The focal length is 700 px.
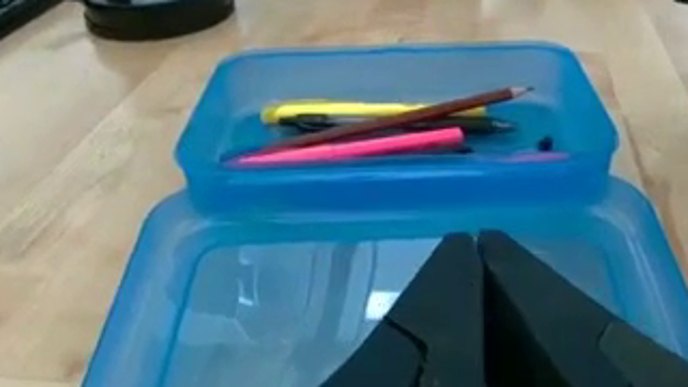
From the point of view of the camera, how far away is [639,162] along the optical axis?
0.373 m

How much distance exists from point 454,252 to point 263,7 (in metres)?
0.571

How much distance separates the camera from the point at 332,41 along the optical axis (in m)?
0.550

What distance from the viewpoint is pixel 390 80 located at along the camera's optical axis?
0.435 m

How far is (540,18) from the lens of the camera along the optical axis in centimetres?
56.1

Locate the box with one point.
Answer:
(398,147)

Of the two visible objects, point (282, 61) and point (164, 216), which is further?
point (282, 61)

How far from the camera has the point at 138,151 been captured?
1.426 feet

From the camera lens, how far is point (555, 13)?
568mm

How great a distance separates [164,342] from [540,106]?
0.257m

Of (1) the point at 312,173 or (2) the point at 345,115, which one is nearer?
(1) the point at 312,173

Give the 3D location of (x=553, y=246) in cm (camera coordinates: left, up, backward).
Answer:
(-9.6, -2.4, -31.4)

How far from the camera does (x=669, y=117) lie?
1.347 feet

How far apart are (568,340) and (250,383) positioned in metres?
0.221

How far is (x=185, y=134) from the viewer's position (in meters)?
0.366

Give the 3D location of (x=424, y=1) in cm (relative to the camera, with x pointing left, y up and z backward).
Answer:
(-7.4, 17.5, -61.7)

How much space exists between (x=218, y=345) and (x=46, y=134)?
0.786 ft

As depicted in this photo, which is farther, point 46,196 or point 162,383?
point 46,196
